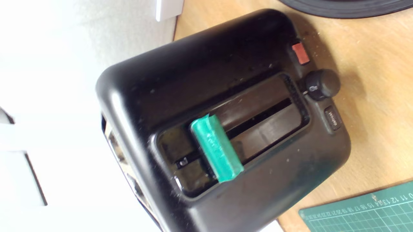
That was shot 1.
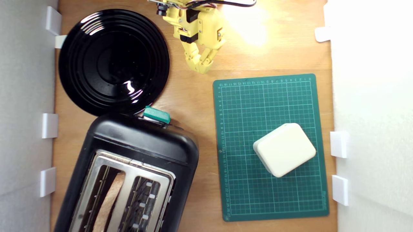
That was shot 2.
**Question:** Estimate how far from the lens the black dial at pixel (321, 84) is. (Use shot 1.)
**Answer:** 20.5 centimeters

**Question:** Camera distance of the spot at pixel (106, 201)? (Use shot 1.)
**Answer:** 47.5 centimeters

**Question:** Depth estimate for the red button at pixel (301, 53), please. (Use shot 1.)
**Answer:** 22.2 centimeters

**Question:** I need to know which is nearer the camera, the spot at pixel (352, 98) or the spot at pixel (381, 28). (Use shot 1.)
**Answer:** the spot at pixel (381, 28)

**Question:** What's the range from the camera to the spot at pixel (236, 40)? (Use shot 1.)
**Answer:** 20.9 centimeters

